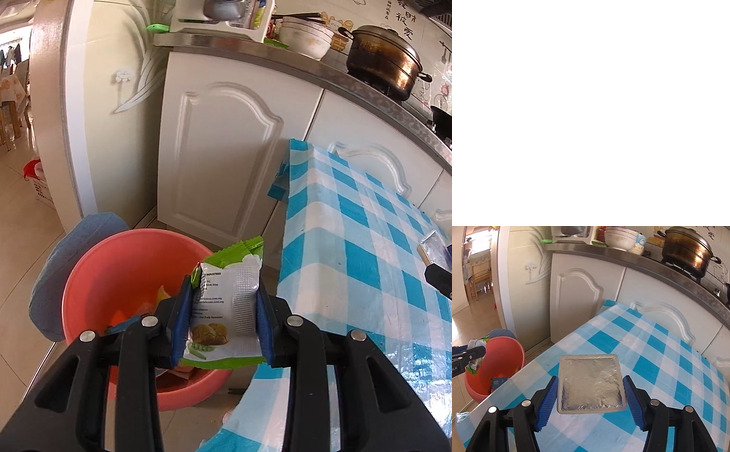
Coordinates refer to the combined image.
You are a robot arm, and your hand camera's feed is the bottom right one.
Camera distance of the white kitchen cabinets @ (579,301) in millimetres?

584

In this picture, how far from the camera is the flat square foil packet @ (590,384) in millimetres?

114

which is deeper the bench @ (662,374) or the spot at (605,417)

bench @ (662,374)

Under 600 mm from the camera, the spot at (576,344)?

Yes.

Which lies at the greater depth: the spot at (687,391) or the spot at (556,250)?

spot at (556,250)

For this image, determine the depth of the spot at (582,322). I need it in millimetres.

641

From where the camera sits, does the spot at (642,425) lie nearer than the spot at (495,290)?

Yes.

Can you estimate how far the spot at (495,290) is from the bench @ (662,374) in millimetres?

827

